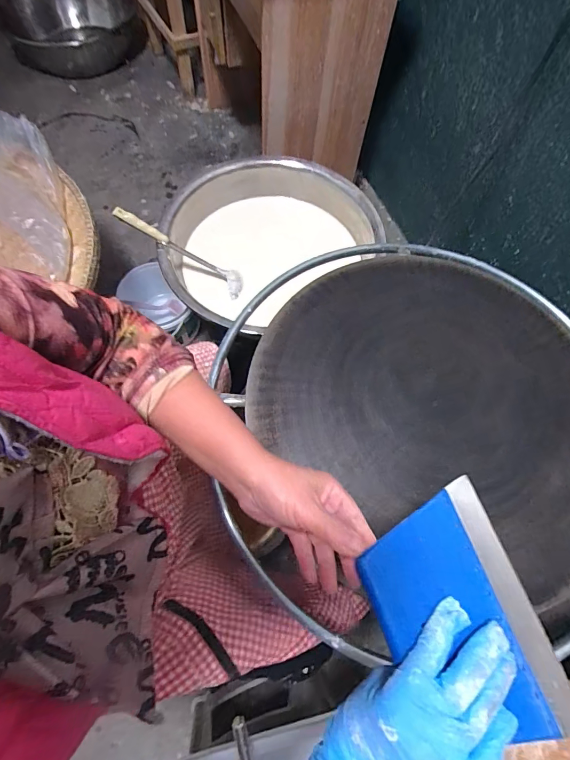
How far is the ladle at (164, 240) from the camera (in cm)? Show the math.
Endpoints: (116, 206), (240, 293)
Real size ≈ 36.9 cm
Size in pixels = √((240 − 116)² + (293 − 206)²) = 151 px
Focal length ≈ 380 px
Distance = focal length × real size ÷ size in pixels = 380 × 36.9 ÷ 151 = 92.9 cm
